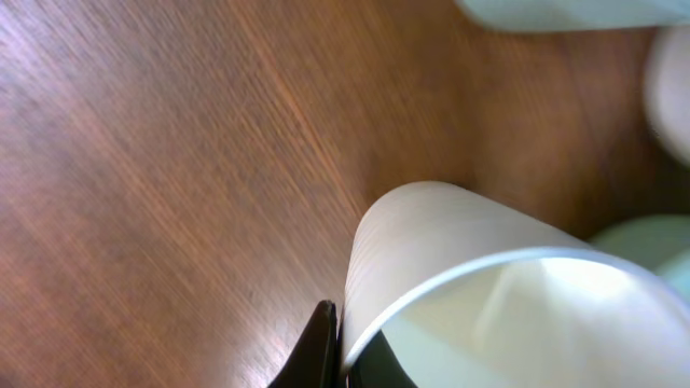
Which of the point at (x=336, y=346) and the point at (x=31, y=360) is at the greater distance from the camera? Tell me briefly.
The point at (x=31, y=360) sits farther back.
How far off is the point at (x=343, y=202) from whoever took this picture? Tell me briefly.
It's about 15.7 cm away.
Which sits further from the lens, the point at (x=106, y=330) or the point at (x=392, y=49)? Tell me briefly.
The point at (x=106, y=330) is further away.
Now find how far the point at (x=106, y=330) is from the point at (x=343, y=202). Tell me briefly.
About 13.3 cm, straight-line.
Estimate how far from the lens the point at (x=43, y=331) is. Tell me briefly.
Somewhere near 16.8 cm.
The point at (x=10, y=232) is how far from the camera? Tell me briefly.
15.4 cm or so.
